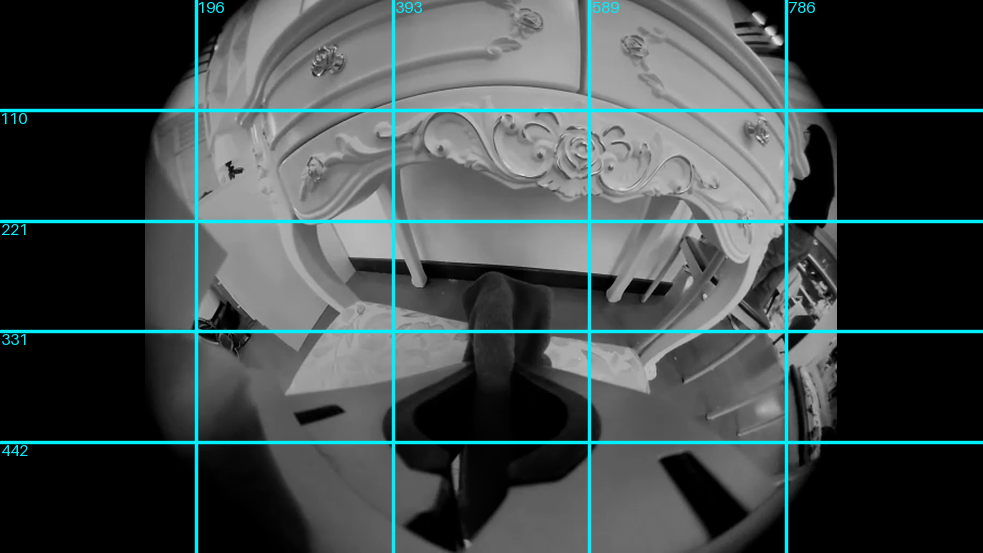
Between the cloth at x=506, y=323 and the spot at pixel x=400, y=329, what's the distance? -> About 3.8 inches.
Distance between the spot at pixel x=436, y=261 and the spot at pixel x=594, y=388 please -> About 30.3 inches.
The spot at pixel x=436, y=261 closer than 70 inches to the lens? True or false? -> True.
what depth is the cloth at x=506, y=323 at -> About 4.1 inches.
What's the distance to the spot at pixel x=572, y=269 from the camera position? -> About 27.4 inches.
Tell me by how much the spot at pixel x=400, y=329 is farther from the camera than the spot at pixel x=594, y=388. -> About 2.7 inches.
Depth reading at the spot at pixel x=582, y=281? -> About 28.0 inches.
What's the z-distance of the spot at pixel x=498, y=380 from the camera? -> About 3.5 inches.
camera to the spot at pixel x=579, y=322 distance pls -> About 24.8 inches.
